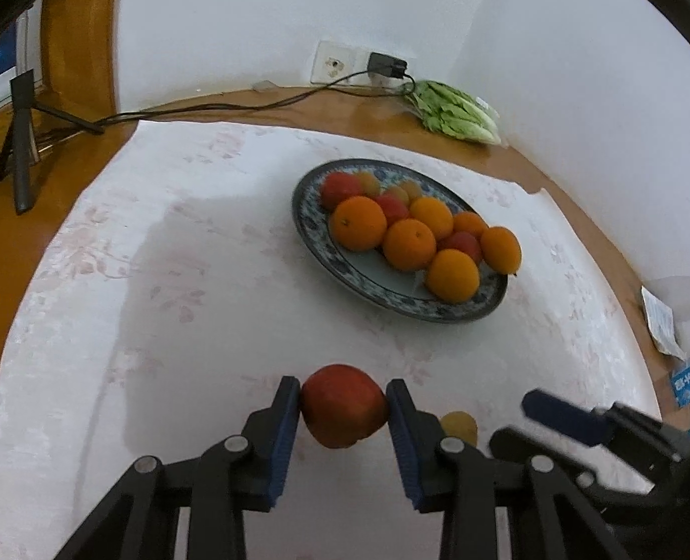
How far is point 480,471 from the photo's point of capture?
6.1 centimetres

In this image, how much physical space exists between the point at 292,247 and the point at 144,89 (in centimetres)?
36.3

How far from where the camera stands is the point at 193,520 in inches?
1.75

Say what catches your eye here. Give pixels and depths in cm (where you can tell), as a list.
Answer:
- blue patterned plate [378, 291]
- red apple [343, 406]: 9.9 cm
- small tripod [21, 136]
- small yellow-brown fruit [459, 426]: 13.1 cm
- white floral cloth [178, 316]: 14.9 cm

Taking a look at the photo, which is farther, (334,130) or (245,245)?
(334,130)

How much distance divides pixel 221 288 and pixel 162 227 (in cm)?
7.1

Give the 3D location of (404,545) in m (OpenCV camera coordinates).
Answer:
(0.029, 0.124, 0.102)

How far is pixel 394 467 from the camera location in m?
0.128

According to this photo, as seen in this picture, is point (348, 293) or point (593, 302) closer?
point (348, 293)

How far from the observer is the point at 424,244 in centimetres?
18.8

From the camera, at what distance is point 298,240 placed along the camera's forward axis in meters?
0.207

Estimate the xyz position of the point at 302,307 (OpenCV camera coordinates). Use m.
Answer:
(-0.024, 0.016, 0.174)

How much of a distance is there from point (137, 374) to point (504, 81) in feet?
2.777

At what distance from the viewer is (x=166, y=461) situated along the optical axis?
101 millimetres

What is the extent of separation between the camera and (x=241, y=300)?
6.53 inches

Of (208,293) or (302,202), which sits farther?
(302,202)

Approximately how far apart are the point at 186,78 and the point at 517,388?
21.00 inches

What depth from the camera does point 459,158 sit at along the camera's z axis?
16.49 inches
